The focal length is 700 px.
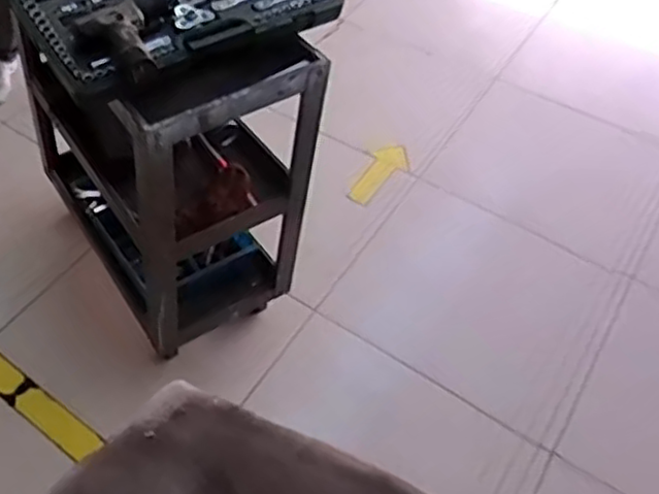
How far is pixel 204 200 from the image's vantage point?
145.4 centimetres

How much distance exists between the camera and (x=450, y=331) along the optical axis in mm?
1950

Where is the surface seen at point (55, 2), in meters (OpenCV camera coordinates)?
(-0.503, -0.455, 1.191)

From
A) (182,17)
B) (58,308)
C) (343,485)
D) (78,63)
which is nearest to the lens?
(343,485)

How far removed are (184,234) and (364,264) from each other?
72.1 cm

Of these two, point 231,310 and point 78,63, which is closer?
point 78,63

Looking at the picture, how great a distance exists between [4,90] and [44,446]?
4.332 ft

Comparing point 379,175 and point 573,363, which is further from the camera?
point 379,175

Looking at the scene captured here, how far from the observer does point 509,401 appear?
1.882 meters

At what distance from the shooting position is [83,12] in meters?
1.193

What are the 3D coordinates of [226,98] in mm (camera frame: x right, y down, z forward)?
(-177, -254, 1172)

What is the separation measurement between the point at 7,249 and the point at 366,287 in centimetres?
99.9

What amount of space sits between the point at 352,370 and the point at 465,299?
1.145ft

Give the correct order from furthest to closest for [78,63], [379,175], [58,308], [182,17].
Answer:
[379,175], [58,308], [182,17], [78,63]

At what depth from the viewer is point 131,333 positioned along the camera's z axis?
1.724m

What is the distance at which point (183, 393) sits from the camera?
70.1cm

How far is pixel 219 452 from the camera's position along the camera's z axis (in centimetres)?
63.9

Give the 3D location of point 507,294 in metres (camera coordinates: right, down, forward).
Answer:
(0.436, 0.114, 2.026)

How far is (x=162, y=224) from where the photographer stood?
4.489 ft

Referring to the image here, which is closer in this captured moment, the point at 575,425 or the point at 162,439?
the point at 162,439

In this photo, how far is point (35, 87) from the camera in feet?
5.264

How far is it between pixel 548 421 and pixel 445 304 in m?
0.347

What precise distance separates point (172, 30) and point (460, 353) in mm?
1132
